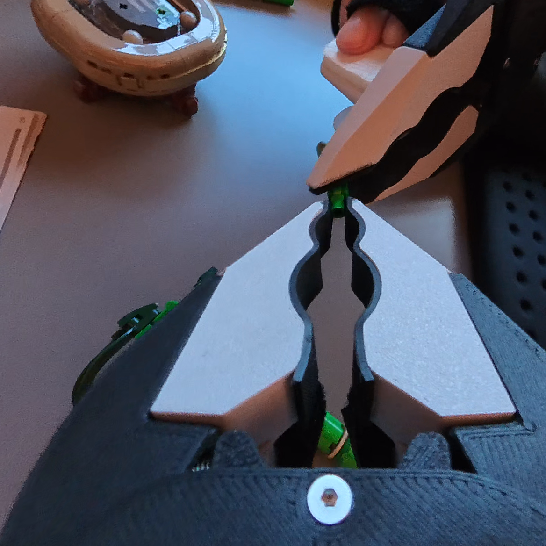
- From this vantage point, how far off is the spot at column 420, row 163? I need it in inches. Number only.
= 6.3
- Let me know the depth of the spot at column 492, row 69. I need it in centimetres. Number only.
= 15.6
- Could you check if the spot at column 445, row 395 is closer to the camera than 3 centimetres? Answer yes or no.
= no
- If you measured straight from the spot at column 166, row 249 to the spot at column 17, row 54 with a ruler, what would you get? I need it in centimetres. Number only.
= 16.5
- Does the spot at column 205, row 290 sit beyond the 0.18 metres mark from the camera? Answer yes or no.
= no
